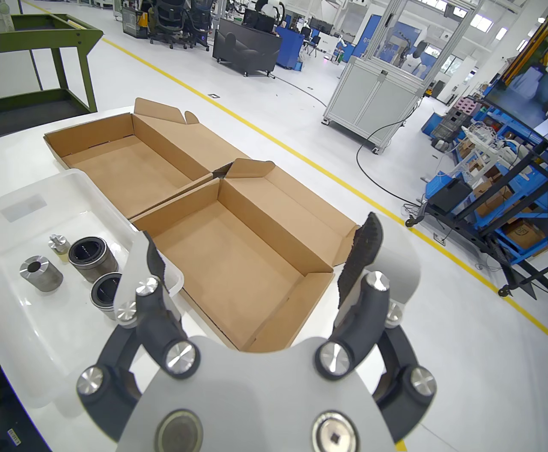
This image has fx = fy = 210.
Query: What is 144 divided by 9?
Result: 144 divided by 9 is 16.
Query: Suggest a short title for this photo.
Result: Gripper at a workshop packing table
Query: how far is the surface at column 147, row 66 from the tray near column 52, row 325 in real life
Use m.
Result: ~3.25 meters.
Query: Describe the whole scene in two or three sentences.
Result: A gripper with two jaws points toward a white table holding two open, empty cardboard boxes and a pale plastic bin with several metal cylindrical parts in it. Beyond the table is a bright workshop with a light floor, a yellow floor line, carts, chairs and a machine enclosure.
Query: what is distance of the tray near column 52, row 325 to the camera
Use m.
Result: ~0.28 meters.
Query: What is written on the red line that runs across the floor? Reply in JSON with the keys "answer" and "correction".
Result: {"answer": null, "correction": "The line across the floor is yellow, not red, and no writing can be seen on it."}
